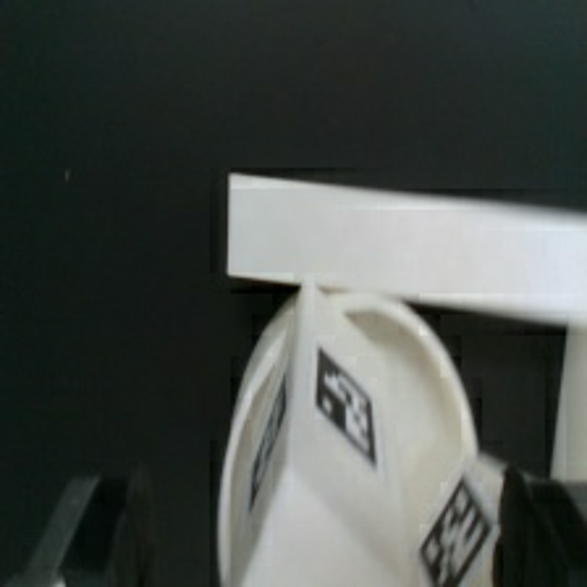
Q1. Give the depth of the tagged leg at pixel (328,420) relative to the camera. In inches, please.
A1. approximately 4.3 inches

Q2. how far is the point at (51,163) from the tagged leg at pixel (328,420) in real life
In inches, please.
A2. approximately 5.3 inches

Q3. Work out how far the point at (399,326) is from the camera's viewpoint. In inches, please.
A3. approximately 6.2 inches

